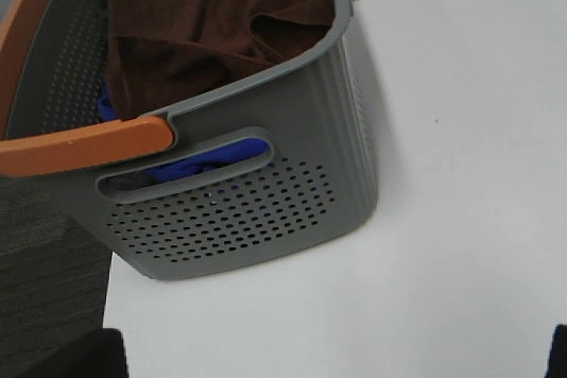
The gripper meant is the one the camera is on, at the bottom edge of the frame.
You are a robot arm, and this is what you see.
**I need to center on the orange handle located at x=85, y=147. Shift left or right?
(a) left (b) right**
a

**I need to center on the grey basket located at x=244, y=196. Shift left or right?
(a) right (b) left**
b

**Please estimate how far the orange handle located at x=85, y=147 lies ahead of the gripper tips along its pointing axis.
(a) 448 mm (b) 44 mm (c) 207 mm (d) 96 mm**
c

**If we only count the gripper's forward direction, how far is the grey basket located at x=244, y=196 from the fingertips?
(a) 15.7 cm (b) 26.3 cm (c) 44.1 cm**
b

